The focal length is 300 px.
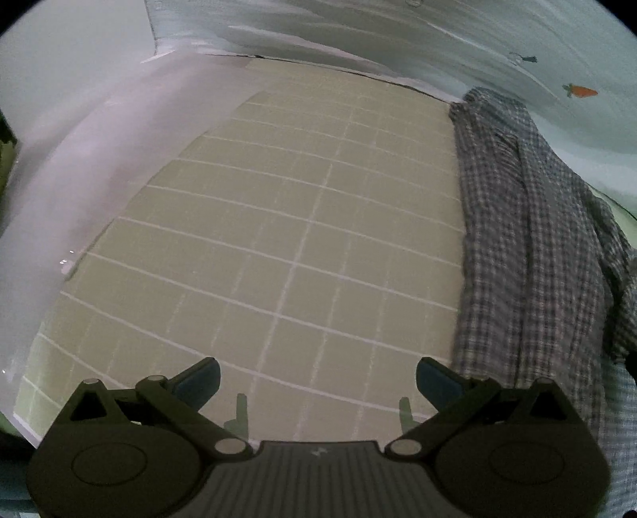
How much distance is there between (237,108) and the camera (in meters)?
0.324

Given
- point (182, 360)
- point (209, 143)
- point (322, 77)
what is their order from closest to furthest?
point (182, 360)
point (209, 143)
point (322, 77)

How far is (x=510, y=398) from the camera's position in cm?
7.4

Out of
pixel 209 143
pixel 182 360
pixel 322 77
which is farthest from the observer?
pixel 322 77

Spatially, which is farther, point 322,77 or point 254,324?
point 322,77

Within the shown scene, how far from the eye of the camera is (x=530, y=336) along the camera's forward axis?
0.705ft

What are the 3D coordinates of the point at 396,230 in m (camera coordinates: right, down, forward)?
(0.070, -0.048, 0.267)

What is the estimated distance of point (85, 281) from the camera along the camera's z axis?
19.5cm

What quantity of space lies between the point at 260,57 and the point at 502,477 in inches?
23.77

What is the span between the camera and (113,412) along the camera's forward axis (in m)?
0.062

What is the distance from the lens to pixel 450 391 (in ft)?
0.321

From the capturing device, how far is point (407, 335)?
22.2 cm

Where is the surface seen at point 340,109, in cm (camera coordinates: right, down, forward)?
(2.7, -23.2, 35.0)

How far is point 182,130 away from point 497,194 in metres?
0.376

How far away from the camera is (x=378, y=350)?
0.214 m

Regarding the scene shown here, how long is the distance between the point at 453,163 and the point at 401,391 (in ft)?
0.941

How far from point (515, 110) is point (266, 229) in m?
0.508

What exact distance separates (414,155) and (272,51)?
0.332m

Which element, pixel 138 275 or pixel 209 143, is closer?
pixel 138 275

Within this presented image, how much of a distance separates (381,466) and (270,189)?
0.847ft

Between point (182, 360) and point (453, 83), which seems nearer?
point (182, 360)

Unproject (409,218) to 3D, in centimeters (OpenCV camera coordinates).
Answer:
(8.6, -6.2, 27.7)

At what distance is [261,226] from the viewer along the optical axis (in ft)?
0.818
